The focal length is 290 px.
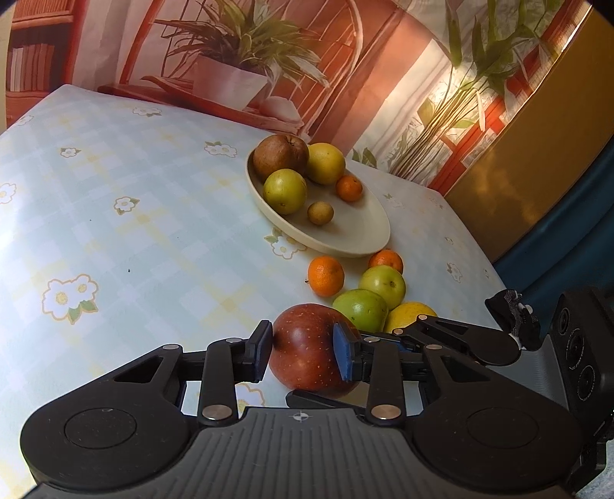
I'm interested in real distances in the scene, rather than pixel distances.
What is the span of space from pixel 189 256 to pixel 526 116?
0.92 m

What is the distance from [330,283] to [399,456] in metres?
0.20

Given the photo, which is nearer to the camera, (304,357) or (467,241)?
(304,357)

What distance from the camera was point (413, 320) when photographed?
22.9 centimetres

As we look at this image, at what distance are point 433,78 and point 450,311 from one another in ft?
1.66

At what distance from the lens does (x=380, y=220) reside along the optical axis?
0.36 m

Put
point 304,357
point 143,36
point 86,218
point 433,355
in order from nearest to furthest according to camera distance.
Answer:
1. point 433,355
2. point 304,357
3. point 86,218
4. point 143,36

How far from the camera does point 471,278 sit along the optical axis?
45.3 centimetres

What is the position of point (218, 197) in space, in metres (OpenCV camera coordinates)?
(-0.084, -0.064, 0.282)

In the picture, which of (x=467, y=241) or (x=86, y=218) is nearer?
(x=86, y=218)

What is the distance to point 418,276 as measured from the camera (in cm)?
36.6

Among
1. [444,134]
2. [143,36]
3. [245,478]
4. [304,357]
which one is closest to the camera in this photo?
[245,478]

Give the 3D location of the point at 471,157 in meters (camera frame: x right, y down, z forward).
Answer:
(0.501, -0.299, 0.696)

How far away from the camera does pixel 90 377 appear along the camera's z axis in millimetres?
130

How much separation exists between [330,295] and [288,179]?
11.9 cm

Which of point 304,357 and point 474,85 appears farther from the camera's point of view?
point 474,85

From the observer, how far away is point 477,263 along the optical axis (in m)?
0.52

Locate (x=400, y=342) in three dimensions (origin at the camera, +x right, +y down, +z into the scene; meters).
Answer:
(0.069, 0.057, 0.185)

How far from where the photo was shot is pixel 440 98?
54.2 cm

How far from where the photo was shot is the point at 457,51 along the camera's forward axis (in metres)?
0.44

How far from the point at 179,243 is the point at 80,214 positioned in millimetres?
97

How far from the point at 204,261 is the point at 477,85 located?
2.382ft

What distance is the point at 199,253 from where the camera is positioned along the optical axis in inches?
9.06
